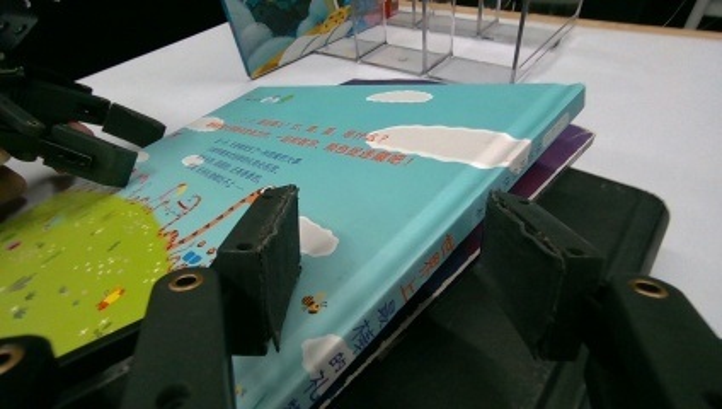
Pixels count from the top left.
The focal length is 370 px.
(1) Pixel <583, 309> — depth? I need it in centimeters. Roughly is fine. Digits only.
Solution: 7
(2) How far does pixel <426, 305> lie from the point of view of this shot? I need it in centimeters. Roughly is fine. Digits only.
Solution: 12
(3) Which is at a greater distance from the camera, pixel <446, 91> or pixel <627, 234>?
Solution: pixel <446, 91>
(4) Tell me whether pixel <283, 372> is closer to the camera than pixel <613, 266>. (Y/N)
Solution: Y.
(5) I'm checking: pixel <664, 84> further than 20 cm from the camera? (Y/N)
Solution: Y.
